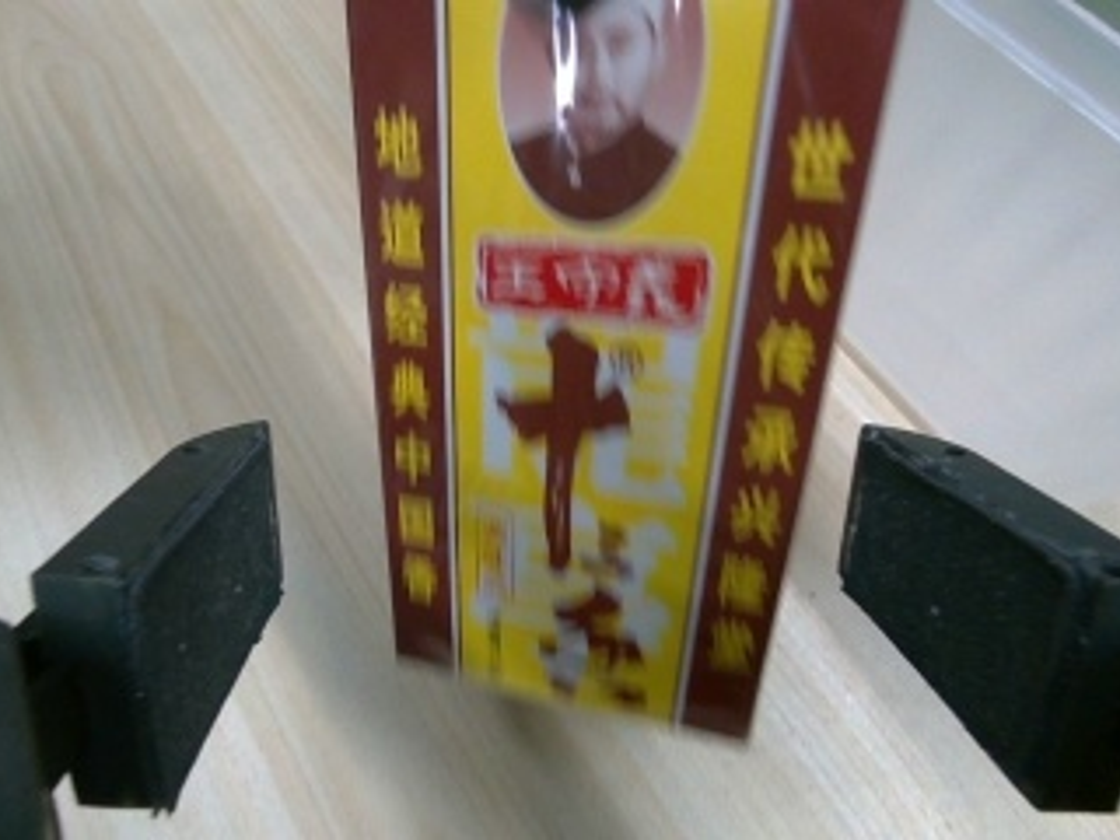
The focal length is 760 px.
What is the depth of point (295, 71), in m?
0.241
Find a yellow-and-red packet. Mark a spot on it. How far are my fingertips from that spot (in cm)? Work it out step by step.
Where the fingertips would meet: at (555, 463), depth: about 11.2 cm
Yellow-and-red packet: at (617, 145), depth: about 8.7 cm
Ahead = object depth - fingertip depth = 8.7 - 11.2 = -2.5 cm
Right of the fingertips: about 0.5 cm
Down from the fingertips: about -3.8 cm
Total distance = sqrt(ahead^2 + right^2 + down^2) = sqrt((-2.5)^2 + 0.5^2 + (-3.8)^2) = 4.6 cm
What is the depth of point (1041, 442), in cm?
16.2
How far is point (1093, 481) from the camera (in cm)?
15.6
